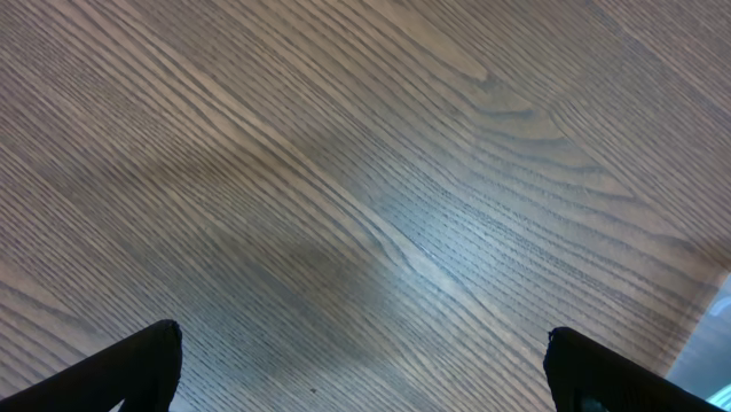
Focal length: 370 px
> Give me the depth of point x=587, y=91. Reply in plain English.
Around 0.255 metres.
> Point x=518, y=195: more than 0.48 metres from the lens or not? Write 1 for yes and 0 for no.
0
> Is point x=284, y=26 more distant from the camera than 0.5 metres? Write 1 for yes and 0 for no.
0
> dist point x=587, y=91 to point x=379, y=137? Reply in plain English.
Estimated: 0.148 metres.
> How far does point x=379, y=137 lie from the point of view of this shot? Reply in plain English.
0.241 metres from the camera.
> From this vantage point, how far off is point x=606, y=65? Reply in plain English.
0.257 metres or so.
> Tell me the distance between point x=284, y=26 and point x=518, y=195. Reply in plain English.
Roughly 0.188 metres.
